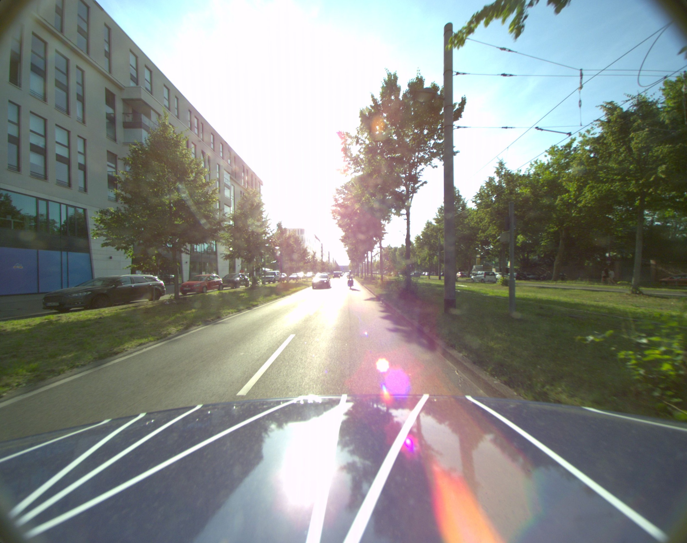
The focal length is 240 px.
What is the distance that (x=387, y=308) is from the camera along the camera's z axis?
10.4 metres

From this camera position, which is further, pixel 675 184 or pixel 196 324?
pixel 675 184

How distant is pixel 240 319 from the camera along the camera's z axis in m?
9.13

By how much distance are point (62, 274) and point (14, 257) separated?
2890 millimetres

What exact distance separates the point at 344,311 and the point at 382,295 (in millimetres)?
5463

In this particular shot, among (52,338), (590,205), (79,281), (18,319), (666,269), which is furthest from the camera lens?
(666,269)

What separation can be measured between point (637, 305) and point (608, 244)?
3548 centimetres

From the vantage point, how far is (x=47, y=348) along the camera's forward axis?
5465 mm

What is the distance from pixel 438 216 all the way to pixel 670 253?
3822 centimetres

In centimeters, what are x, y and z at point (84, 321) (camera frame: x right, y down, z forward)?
(-852, 155, 791)

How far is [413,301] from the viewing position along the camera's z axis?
11331 millimetres

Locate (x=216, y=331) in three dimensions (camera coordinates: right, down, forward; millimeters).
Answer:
(-3892, 1722, 7333)

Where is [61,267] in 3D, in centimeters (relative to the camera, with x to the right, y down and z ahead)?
(-2177, -52, 1856)

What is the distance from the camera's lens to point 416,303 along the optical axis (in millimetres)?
11206

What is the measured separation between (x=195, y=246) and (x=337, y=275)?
180 feet

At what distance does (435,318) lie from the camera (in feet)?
25.4

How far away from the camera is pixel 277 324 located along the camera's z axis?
7.90m

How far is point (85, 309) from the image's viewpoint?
32.4 ft

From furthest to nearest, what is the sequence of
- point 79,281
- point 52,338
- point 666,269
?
point 666,269, point 79,281, point 52,338

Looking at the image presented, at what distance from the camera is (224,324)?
824 cm

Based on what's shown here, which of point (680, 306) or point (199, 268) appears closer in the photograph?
point (680, 306)

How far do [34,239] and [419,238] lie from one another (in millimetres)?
42600

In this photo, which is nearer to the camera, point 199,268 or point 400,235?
point 400,235
